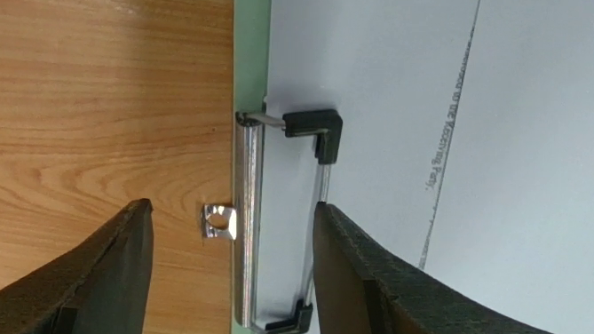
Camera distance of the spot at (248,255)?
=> 192 millimetres
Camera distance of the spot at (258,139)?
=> 161 millimetres
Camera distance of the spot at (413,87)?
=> 159 millimetres
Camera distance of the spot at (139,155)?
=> 168 millimetres
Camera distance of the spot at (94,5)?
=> 137 millimetres
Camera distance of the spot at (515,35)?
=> 152 millimetres
